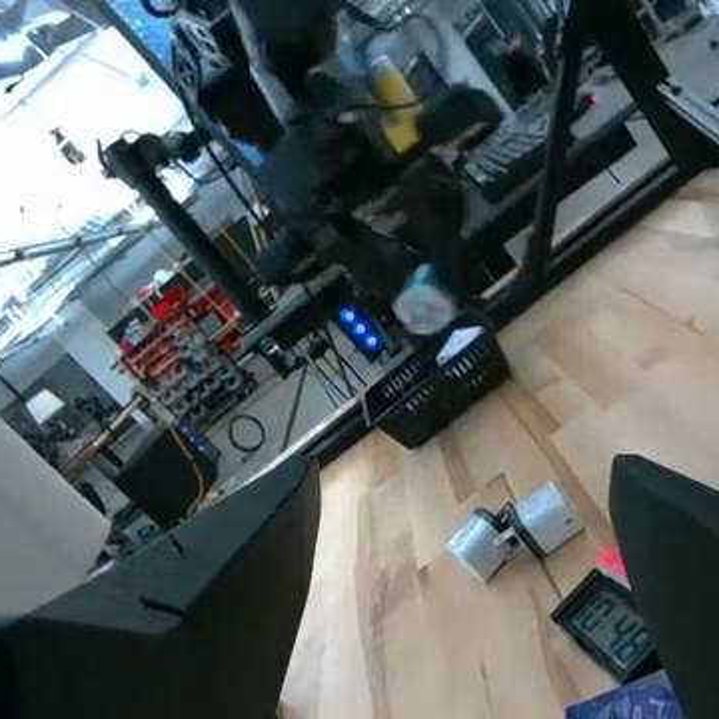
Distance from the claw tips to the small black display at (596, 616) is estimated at 23.0 cm.
